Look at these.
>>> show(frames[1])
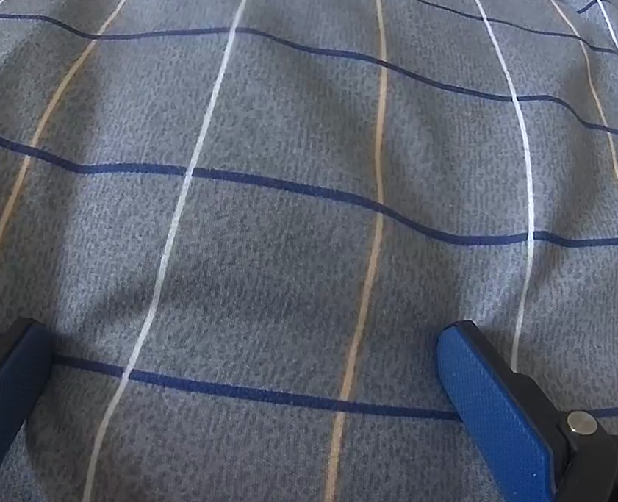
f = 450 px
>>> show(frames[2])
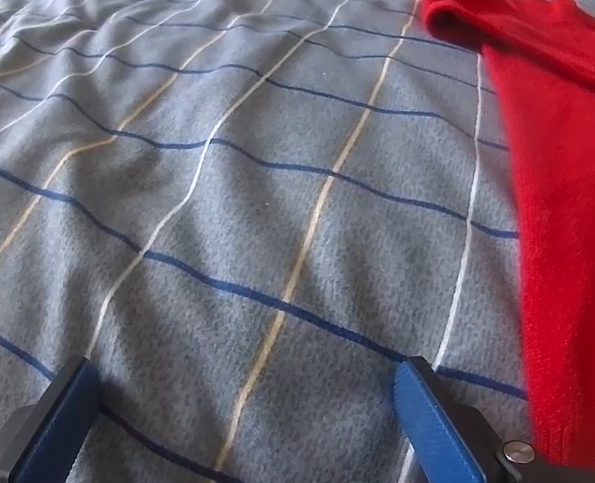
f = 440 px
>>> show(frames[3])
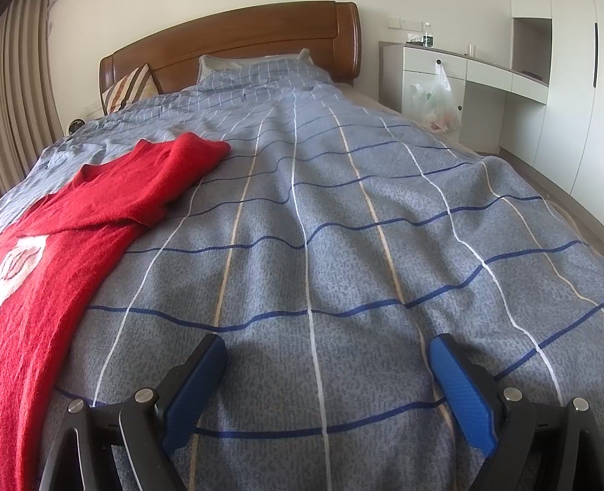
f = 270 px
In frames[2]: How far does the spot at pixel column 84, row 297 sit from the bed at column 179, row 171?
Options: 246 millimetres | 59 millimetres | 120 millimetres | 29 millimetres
59 millimetres
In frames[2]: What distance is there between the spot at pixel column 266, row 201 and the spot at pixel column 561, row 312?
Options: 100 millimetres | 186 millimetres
100 millimetres
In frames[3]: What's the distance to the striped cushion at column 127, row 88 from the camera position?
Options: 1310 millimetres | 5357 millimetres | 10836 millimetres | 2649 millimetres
1310 millimetres
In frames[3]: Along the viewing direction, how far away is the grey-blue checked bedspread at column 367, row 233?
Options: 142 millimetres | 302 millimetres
142 millimetres
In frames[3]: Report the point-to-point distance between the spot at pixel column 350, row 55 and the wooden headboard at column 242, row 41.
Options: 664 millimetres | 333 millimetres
664 millimetres
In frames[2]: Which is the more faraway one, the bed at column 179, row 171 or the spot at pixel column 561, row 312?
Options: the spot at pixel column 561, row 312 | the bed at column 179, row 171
the bed at column 179, row 171
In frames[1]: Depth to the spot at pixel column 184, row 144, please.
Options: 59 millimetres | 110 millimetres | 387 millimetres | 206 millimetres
110 millimetres
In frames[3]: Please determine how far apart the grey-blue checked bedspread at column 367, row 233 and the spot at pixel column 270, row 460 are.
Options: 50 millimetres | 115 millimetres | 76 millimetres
115 millimetres
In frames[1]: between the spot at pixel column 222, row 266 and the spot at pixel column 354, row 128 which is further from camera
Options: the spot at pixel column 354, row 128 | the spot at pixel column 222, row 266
the spot at pixel column 354, row 128
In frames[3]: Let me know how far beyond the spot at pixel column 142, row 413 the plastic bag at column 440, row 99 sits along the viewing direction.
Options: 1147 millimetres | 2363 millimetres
1147 millimetres
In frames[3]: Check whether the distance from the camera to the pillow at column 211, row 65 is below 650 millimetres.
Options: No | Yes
No
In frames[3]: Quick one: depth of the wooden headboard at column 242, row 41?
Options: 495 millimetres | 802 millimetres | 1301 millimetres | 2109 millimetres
1301 millimetres
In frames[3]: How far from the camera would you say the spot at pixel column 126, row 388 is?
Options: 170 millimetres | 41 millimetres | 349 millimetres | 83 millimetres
83 millimetres
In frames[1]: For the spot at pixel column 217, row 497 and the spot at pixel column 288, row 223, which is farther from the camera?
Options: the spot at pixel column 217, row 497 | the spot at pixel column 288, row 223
the spot at pixel column 288, row 223
